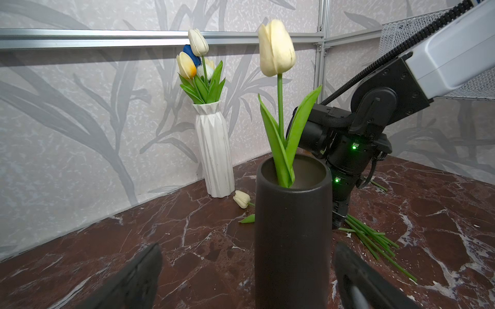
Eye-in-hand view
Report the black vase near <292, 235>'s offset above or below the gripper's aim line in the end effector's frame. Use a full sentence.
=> In the tool frame, the vertical correction needed to align with the black vase near <292, 235> is 1.5 inches down.
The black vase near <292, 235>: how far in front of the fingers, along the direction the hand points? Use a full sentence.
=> The approach-axis offset between the TCP and the black vase near <292, 235> is 1.7 inches.
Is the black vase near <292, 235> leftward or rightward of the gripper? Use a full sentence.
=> Aligning the TCP with the black vase near <292, 235> requires a shift to the right.
